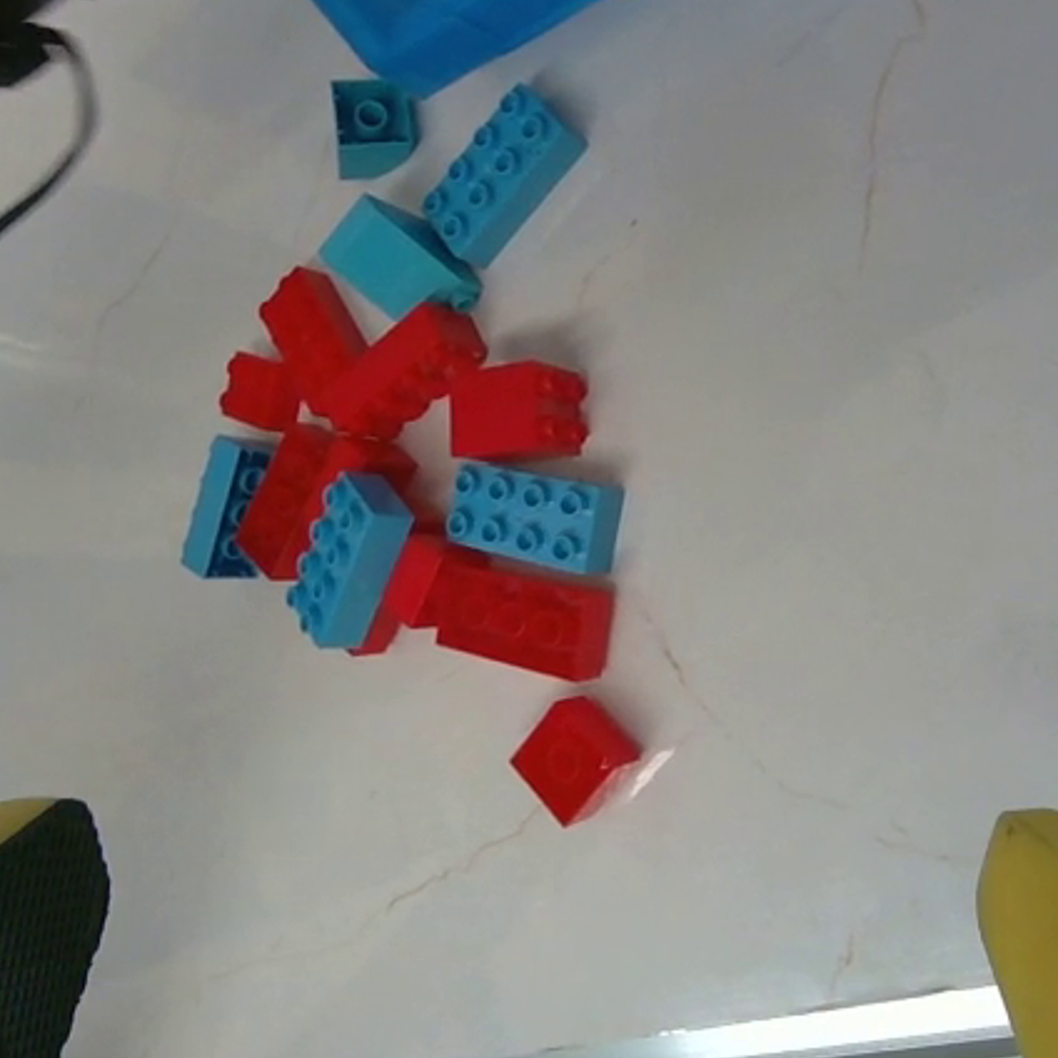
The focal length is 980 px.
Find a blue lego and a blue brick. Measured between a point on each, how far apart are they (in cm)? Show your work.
Blue lego: at (520, 153), depth ≈ 37.0 cm
Blue brick: at (525, 515), depth ≈ 35.9 cm
Gap in the image plane ≈ 13.7 cm
Depth gap = 37.0 − 35.9 = 1.1 cm
Distance = √(gap in the image plane² + depth gap²) = √(13.7² + 1.1²) = 13.7 cm
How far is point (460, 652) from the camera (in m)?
0.369
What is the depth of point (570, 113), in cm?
38.0
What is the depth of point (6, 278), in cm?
61.9
